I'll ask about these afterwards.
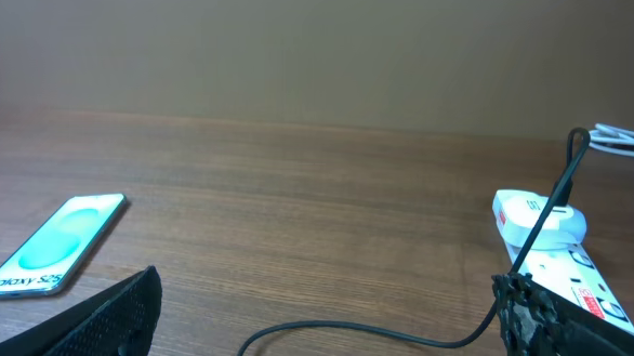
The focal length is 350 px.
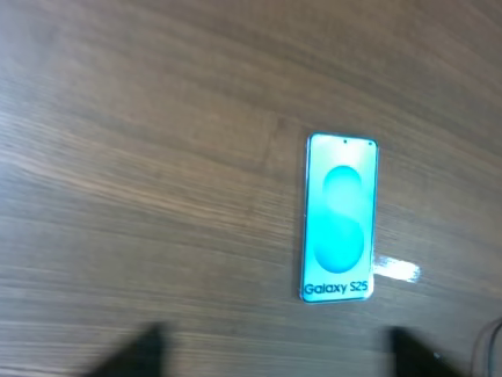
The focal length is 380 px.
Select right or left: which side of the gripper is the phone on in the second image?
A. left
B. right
B. right
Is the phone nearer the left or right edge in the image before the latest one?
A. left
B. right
A. left
